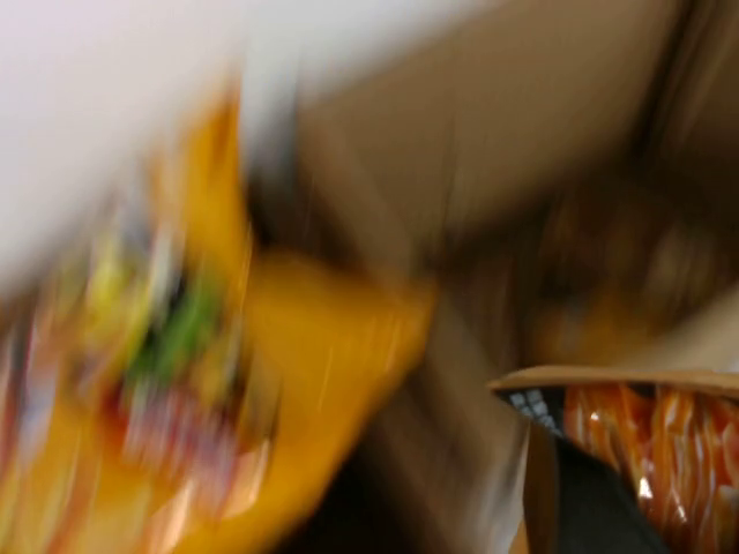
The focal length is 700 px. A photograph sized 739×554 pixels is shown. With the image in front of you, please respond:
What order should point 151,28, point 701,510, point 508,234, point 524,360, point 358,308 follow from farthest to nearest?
point 508,234, point 524,360, point 151,28, point 358,308, point 701,510

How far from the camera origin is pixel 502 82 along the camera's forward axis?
1.324 feet

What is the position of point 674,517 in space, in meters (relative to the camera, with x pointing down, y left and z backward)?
(0.029, -0.038, -0.087)

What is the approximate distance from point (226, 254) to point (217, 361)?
0.042 metres

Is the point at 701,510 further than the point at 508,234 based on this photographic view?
No

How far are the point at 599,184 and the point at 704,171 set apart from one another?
0.071 m

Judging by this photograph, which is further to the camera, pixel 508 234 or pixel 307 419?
pixel 508 234

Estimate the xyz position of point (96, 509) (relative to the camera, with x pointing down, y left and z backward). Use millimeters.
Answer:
(83, 100, -261)

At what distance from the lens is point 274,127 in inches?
13.04

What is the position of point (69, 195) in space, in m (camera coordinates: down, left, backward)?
(-0.042, 0.136, -0.322)

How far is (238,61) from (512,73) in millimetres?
166

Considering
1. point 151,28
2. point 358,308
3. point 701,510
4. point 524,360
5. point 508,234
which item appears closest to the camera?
point 701,510

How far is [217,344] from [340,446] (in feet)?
0.202

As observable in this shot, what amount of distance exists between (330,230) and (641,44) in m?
0.282

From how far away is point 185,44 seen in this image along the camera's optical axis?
11.67 inches

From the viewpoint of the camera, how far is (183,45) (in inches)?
11.67

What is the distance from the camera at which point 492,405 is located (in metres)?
0.248

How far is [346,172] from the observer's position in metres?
0.291

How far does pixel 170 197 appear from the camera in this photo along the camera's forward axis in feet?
0.902

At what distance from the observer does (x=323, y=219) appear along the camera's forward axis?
30.2cm

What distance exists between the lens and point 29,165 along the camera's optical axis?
0.986 ft

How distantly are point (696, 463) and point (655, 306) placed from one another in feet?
1.272

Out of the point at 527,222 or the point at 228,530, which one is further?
the point at 527,222
